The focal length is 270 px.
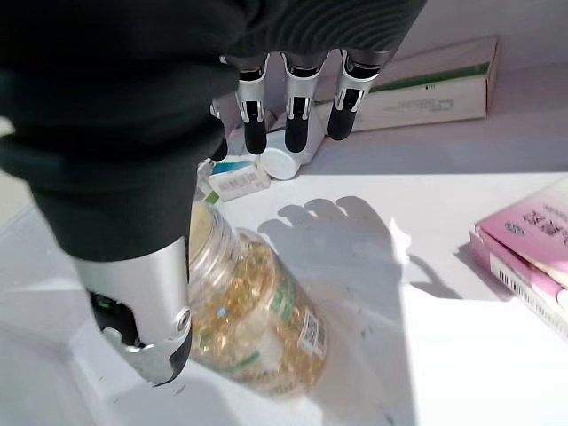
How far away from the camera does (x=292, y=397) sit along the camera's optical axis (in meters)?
0.133

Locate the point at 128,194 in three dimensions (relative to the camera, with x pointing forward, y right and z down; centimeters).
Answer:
(5.4, -3.0, -0.4)

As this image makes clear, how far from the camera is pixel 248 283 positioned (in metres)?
0.105

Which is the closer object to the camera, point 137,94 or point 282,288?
point 137,94

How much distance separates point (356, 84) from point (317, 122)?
0.154m

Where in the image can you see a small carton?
(236, 181)

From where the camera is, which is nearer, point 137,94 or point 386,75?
point 137,94

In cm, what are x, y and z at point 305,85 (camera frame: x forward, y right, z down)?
(11.7, 1.1, -5.5)

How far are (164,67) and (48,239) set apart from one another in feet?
0.875

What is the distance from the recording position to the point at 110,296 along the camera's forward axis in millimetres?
66

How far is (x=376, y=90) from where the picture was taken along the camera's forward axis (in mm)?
252

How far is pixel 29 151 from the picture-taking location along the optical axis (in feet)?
0.153

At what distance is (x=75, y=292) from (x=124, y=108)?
0.264 metres

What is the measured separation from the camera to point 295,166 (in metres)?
0.244

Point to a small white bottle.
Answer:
(284, 162)

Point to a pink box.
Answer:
(532, 254)

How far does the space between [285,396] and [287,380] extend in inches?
0.53

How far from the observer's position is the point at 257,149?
0.139 m

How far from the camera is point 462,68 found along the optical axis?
0.717 feet

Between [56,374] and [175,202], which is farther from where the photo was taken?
[56,374]
